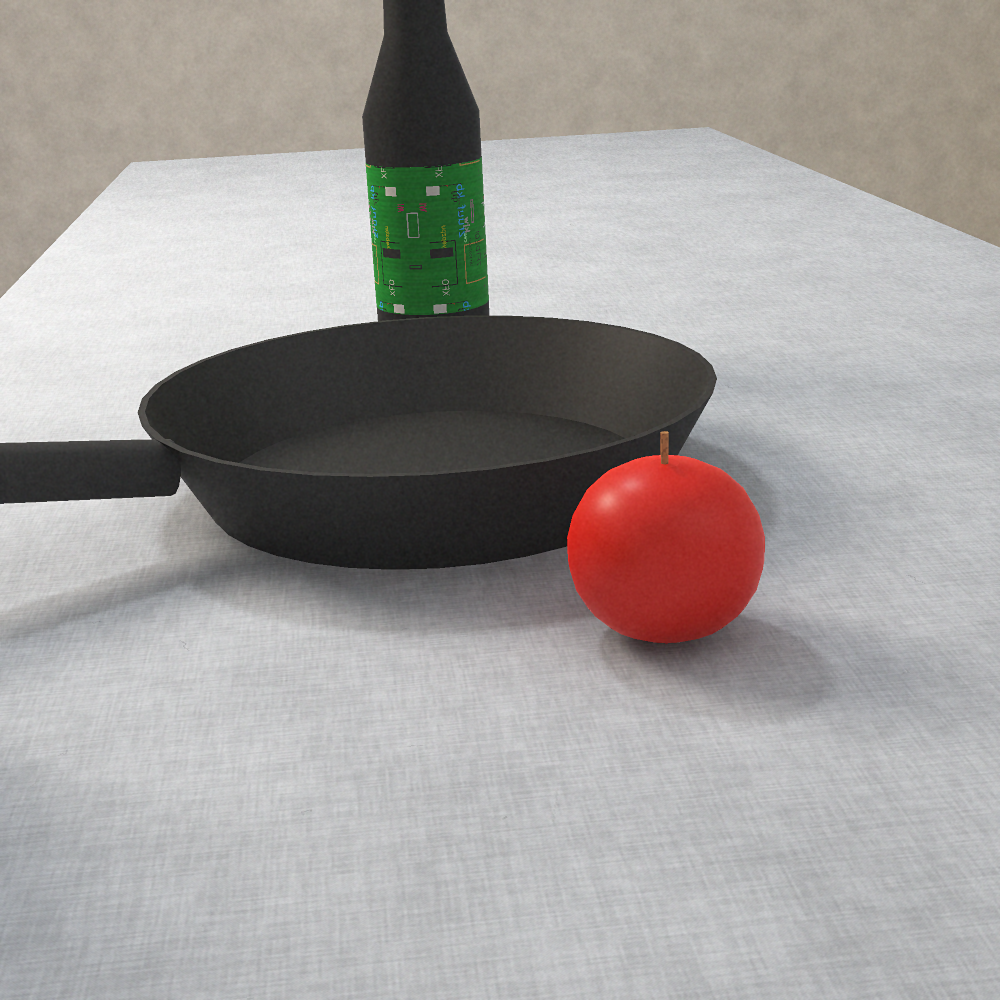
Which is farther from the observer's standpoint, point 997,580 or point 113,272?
point 113,272

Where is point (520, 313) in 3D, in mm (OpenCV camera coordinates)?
(13, -118, 929)

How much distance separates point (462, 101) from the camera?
736mm

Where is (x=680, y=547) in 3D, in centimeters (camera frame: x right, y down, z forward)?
(5.4, 1.4, 44.5)

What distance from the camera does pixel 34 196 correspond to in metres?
3.128

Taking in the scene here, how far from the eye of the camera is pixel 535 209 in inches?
51.45

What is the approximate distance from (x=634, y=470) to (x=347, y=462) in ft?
0.719

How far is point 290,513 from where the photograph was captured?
53.5cm

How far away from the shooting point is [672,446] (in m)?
0.569

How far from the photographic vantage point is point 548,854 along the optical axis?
1.210 ft

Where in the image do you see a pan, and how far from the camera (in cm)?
(392, 425), 70.3 cm

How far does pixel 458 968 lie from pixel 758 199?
106.7 cm

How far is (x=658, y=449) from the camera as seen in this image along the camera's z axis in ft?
1.823

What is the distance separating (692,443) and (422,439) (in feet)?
0.406

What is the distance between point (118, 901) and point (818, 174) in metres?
1.211

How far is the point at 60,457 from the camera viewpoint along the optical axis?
53.4 cm

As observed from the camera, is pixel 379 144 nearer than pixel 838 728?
No

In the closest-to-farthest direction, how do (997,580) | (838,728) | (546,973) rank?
(546,973) → (838,728) → (997,580)
